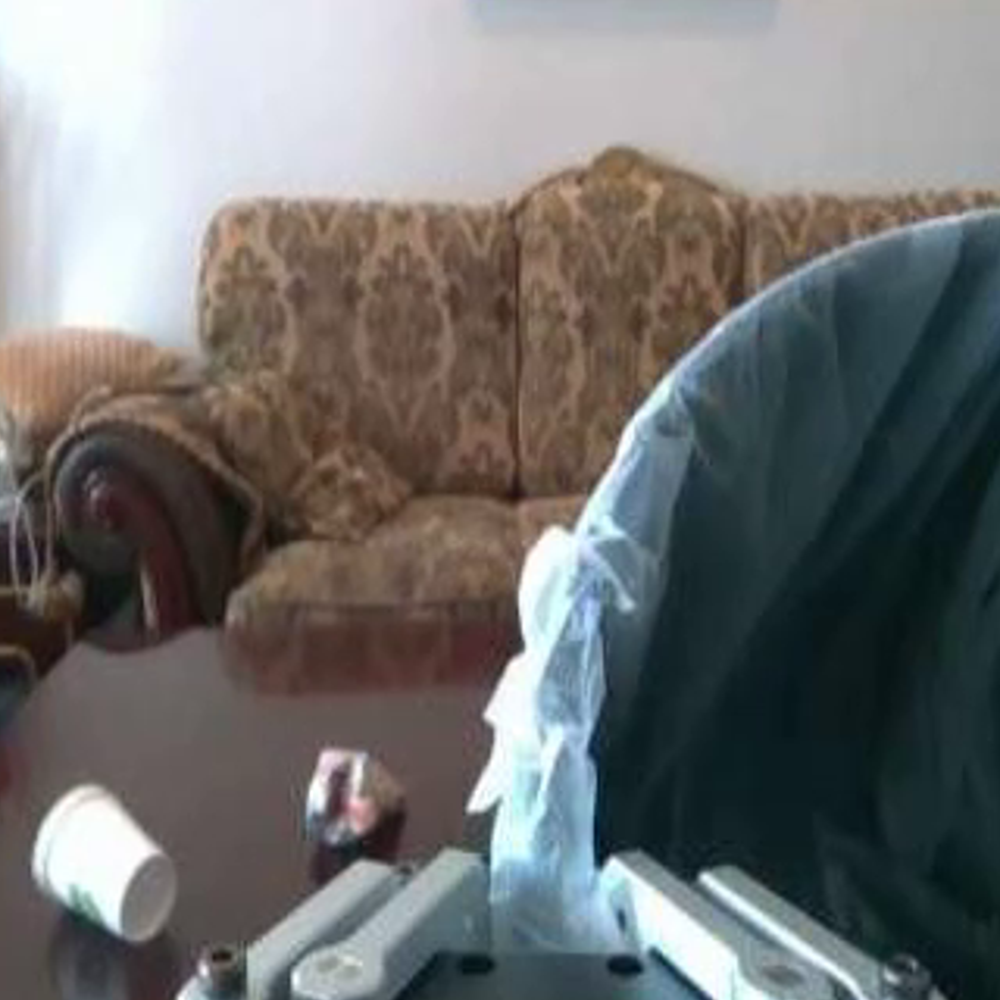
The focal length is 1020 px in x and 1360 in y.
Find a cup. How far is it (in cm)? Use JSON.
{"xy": [98, 864], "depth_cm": 78.3}
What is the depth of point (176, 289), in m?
2.650
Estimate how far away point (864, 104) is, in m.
2.582
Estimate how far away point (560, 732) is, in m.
0.164
